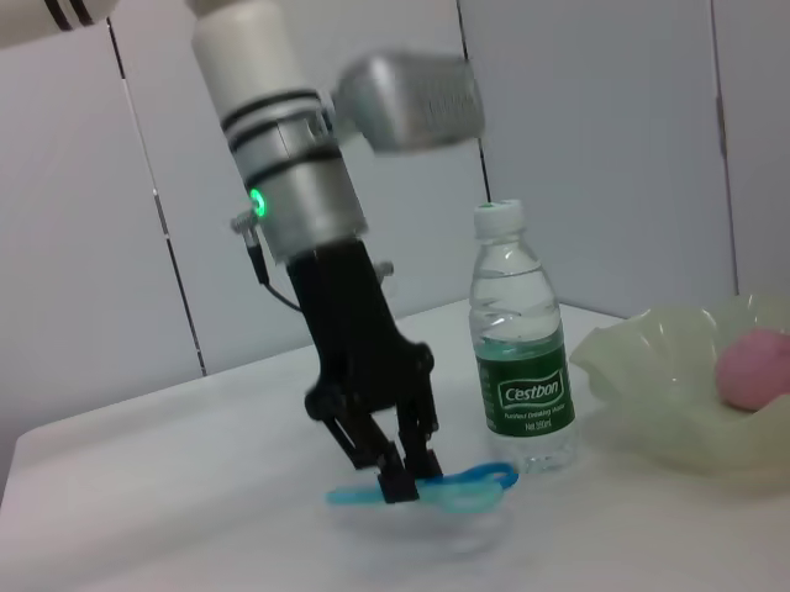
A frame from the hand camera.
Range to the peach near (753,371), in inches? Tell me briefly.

The distance between the lens and the peach near (753,371) is 20.0 in.

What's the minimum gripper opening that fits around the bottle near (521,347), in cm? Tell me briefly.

A gripper closing on the bottle near (521,347) needs an opening of about 5.8 cm.

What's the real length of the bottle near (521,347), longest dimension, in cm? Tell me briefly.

The longest visible dimension of the bottle near (521,347) is 17.6 cm.

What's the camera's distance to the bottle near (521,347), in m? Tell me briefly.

The bottle near (521,347) sits 0.472 m from the camera.

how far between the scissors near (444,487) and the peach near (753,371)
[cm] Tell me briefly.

The estimated distance from the peach near (753,371) to the scissors near (444,487) is 24.9 cm.

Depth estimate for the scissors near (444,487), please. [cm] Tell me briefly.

The camera is separated from the scissors near (444,487) by 39.3 cm.

